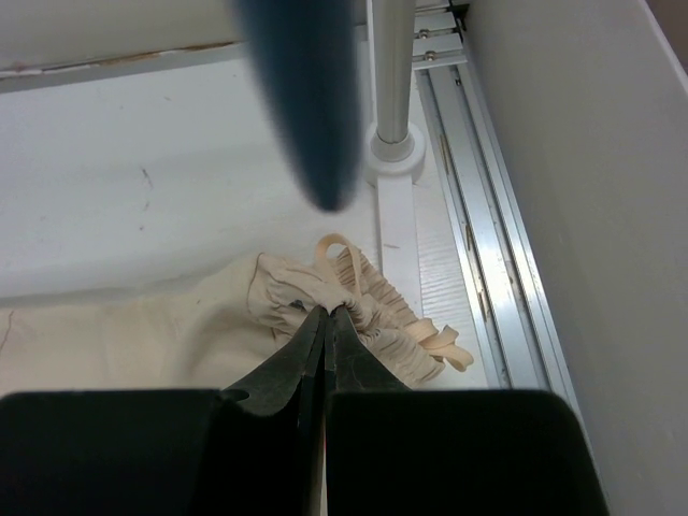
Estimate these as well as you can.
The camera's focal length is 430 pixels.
Do you think the point at column 259, row 304 or the point at column 577, row 282 is closer to the camera?
Answer:
That's the point at column 259, row 304.
In this picture, how far from the camera is the point at column 314, row 324?
Answer:
12.3 cm or so.
How far is the point at column 553, row 333 from where the picture was taken?
Answer:
Its depth is about 34.8 cm.
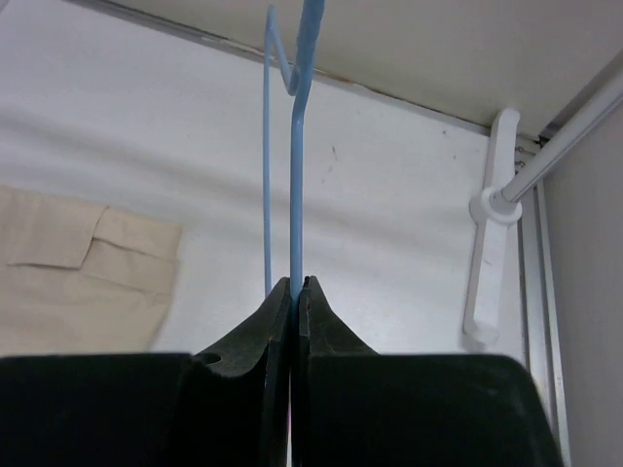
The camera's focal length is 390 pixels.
Do you think the point at column 608, row 269 or the point at column 31, row 408 is closer to the camera?
Answer:
That's the point at column 31, row 408.
In this picture, how far from the camera is the point at column 208, row 204?
Answer:
43.5 cm or so.
How far is the point at column 128, row 259 from where the picture was taken?
Answer:
Its depth is about 33.5 cm.
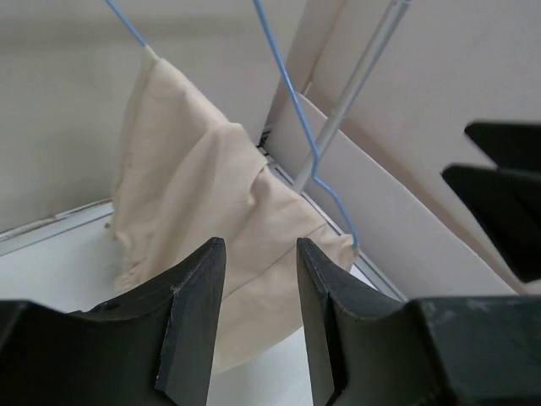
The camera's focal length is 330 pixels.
Do you think the point at column 401, row 60 or the point at column 236, row 210 is closer to the camera?
Answer:
That's the point at column 236, row 210.
In this picture, how far from the camera is the point at column 242, row 14?
Answer:
49.5 cm or so.
How far is the point at column 502, row 231 from where the picture was taken?
Answer:
Its depth is about 19.6 cm.
